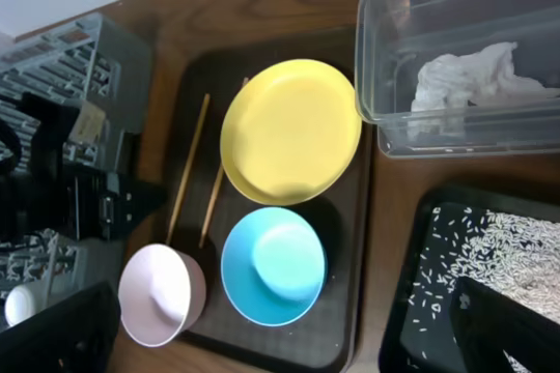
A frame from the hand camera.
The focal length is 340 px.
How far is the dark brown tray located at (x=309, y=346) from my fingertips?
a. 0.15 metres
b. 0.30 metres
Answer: b
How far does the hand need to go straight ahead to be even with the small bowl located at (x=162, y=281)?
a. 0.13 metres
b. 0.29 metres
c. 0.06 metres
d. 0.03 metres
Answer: b
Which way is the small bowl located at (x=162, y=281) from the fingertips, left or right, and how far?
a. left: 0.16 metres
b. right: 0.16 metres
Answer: a
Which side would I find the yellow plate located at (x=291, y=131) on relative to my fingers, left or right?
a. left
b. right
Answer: b
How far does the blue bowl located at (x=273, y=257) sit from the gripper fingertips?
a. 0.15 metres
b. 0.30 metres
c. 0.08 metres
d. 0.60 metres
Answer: b
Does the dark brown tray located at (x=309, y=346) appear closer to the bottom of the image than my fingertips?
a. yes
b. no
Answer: a
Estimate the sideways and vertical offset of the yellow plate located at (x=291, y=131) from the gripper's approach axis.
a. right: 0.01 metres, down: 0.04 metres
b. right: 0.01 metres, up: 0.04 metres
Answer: a
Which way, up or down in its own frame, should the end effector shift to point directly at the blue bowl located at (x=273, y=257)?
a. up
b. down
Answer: b
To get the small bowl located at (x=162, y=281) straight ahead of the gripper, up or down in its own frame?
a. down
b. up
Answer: a
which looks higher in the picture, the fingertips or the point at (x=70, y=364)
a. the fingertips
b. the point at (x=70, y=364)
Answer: a
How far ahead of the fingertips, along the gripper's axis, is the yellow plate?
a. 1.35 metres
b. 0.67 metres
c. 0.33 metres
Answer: c
